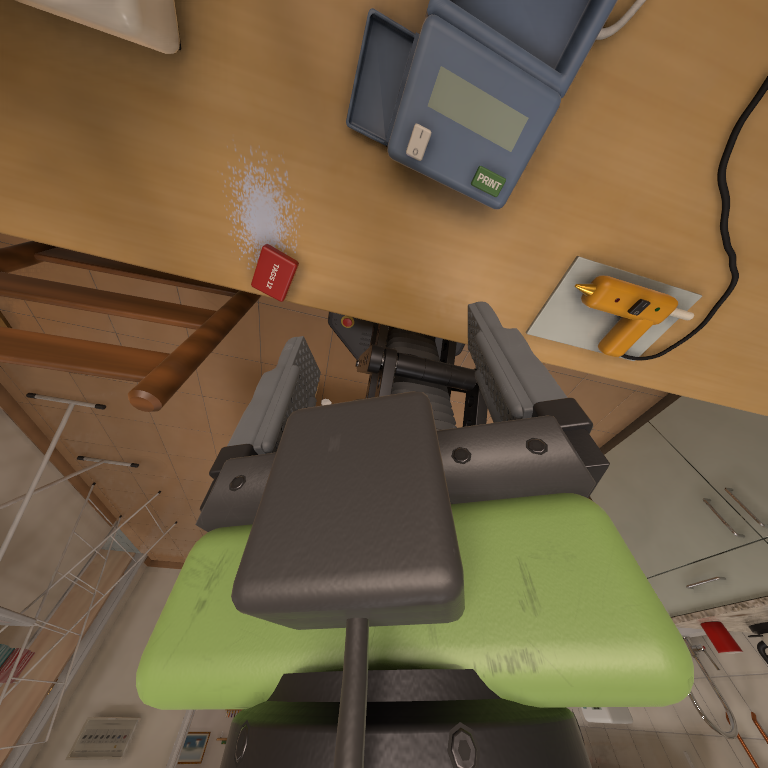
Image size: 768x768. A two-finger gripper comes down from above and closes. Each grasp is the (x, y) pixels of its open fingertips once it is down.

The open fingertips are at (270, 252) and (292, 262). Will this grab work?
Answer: No

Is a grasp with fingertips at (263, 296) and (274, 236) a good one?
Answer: Yes

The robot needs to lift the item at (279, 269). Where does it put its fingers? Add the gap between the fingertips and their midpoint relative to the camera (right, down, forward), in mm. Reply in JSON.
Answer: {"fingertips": [[251, 258], [300, 286]], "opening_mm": 67, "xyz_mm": [-143, -148, 361]}

